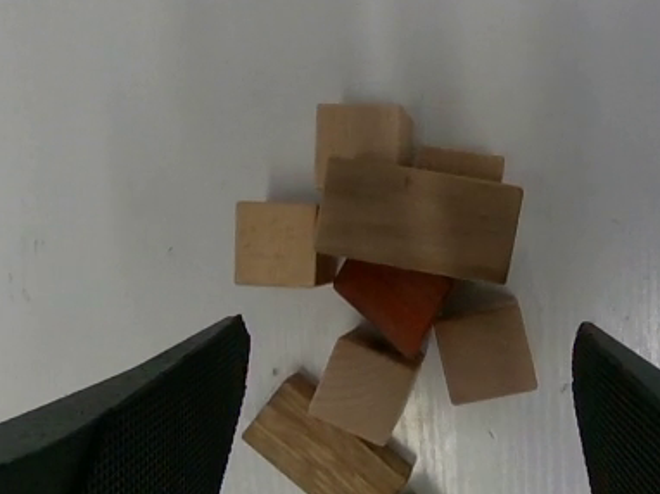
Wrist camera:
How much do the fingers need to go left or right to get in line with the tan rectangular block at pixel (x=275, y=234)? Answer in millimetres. 50 millimetres left
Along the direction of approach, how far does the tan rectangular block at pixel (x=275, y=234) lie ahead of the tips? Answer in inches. 2.9 inches
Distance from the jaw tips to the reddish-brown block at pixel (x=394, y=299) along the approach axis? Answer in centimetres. 5.1 centimetres
